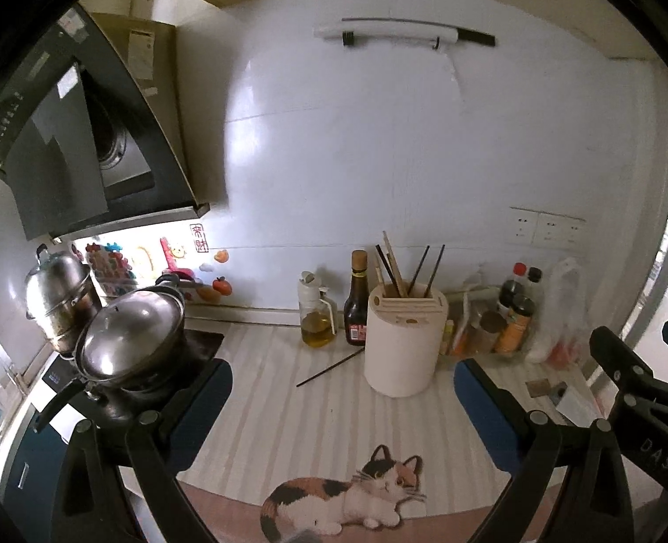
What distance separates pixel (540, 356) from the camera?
0.490 meters from the camera.
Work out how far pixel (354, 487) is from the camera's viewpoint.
Close to 0.352 meters.
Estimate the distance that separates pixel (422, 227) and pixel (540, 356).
About 0.434 meters.
